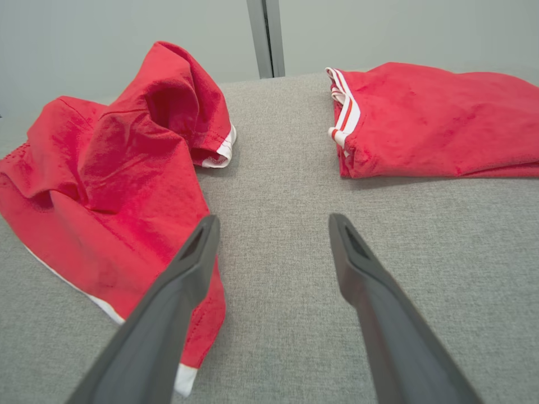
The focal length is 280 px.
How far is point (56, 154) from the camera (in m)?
0.240
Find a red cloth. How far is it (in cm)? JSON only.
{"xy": [432, 122], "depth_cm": 22.8}
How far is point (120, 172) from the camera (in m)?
0.226
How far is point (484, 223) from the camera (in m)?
0.190
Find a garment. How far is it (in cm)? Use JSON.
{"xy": [100, 198], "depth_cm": 23.1}
